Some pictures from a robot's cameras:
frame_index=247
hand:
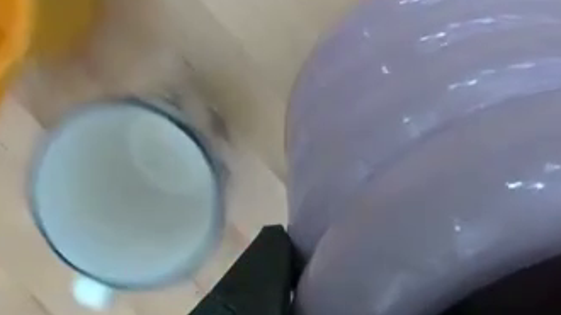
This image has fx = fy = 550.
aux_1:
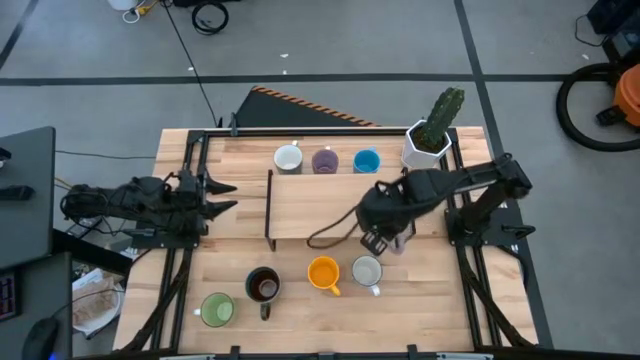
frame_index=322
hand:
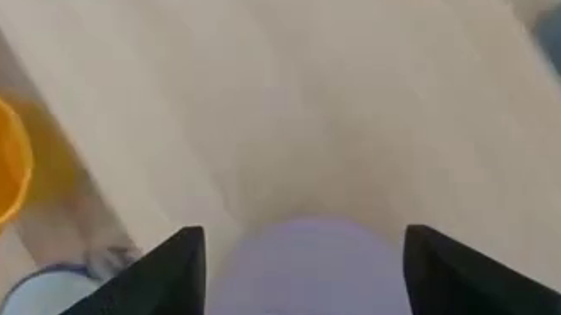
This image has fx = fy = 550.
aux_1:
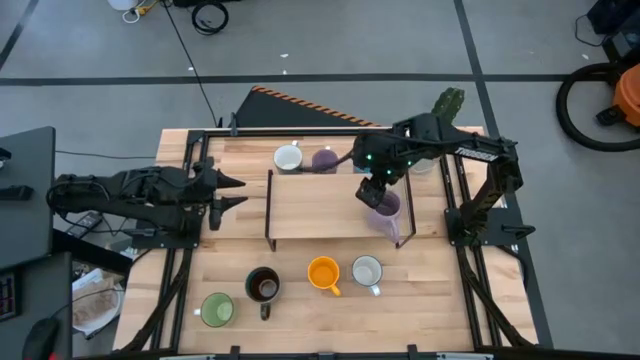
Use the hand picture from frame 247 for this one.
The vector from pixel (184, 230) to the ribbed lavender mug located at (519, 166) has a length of 18 cm.
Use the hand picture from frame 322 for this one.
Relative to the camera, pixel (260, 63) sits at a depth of 24 cm.
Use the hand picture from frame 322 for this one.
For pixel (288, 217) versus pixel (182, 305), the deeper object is pixel (288, 217).
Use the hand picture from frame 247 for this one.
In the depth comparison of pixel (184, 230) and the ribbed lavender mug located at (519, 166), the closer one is the ribbed lavender mug located at (519, 166).
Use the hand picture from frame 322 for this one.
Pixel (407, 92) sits 24 cm from the camera.
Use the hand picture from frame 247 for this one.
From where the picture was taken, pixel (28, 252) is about 36 cm away.
